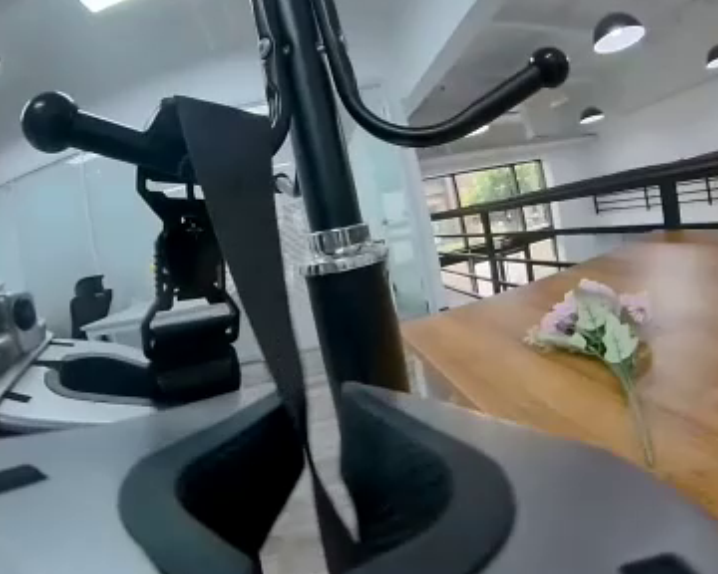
Query: Estimate the distance between the camera and the coat rack pole located at x=320, y=178. Give it in meters.
Result: About 0.15m from the camera.
Query: Is the spot at x=403, y=234 out past 7m from the camera? Return a boolean.
Result: False
Query: From where this photo was taken, how far away is the spot at x=481, y=375, in meters?
Result: About 0.38m.
Query: Work out which of the spot at x=601, y=202 and the spot at x=399, y=198 is closer to the camera.
Result: Pretty sure it's the spot at x=399, y=198.
